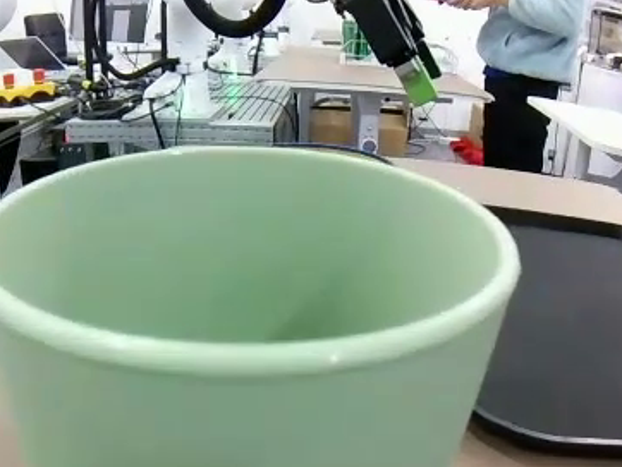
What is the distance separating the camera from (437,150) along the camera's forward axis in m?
3.847

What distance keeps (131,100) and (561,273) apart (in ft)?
5.264

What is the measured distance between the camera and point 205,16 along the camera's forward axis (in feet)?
2.096

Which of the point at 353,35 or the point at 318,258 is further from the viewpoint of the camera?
the point at 353,35

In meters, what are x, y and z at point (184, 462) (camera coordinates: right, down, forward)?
(-0.013, 0.024, 0.061)

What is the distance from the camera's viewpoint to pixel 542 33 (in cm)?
150.2

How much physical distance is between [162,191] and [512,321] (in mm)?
338

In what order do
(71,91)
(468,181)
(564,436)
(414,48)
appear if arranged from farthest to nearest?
(71,91) > (468,181) > (414,48) > (564,436)

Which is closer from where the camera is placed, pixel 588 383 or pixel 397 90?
pixel 588 383

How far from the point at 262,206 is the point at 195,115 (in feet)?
5.369

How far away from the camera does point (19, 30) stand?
360.7 cm

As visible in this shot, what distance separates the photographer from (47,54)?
2.597 metres

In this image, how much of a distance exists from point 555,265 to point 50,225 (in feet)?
1.550

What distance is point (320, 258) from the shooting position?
12.3 centimetres

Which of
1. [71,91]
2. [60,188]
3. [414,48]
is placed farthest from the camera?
[71,91]

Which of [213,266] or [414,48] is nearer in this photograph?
[213,266]

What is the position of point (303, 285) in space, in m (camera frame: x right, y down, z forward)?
(-0.001, 0.011, 0.125)

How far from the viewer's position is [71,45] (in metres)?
3.300

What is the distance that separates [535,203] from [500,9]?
1.064m

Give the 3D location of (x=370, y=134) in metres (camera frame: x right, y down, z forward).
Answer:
(0.162, -0.268, 1.669)

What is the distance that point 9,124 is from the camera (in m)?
1.797

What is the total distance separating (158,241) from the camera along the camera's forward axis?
11.8cm

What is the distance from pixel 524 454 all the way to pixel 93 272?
24.8cm
